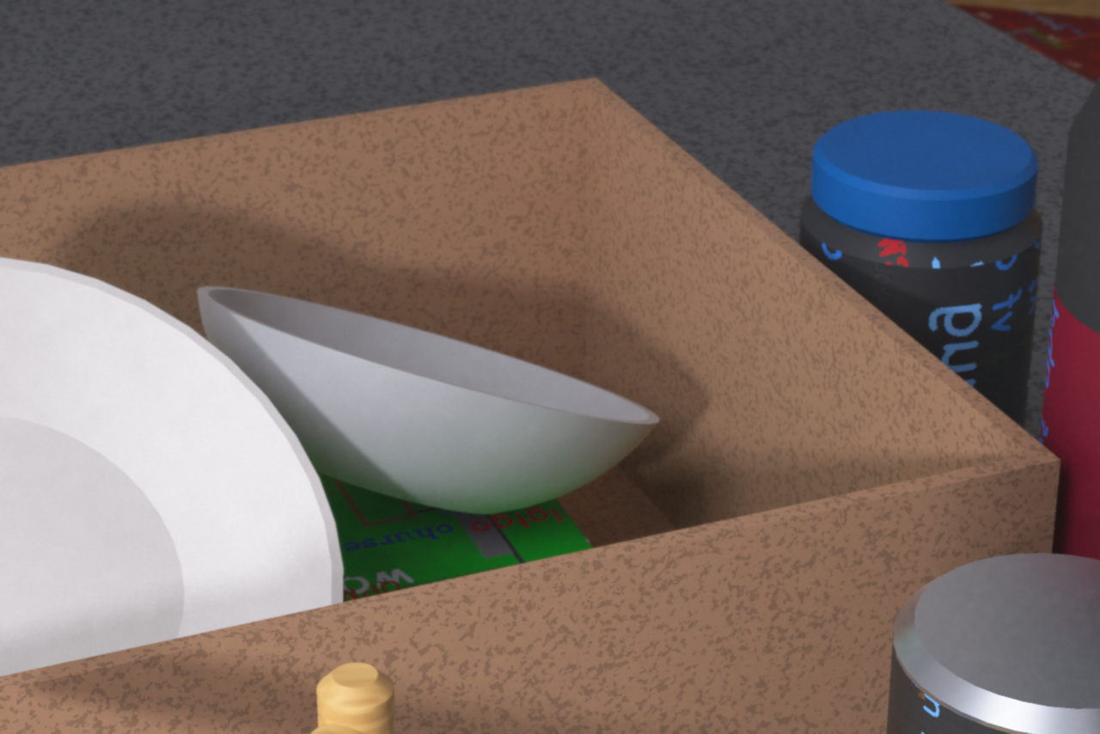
**Question:** What's the camera's distance to the bowl at (x=418, y=413)?
**Answer:** 0.683 meters

**Question:** camera to pixel (x=336, y=549) distance pls
**Answer:** 0.654 meters

**Question:** How far is pixel (x=822, y=461) away from the bowl at (x=418, y=413)?
**Answer:** 0.110 meters

**Question:** Please tell me the depth of pixel (x=867, y=170) as seen from the camera.
**Answer:** 0.714 meters

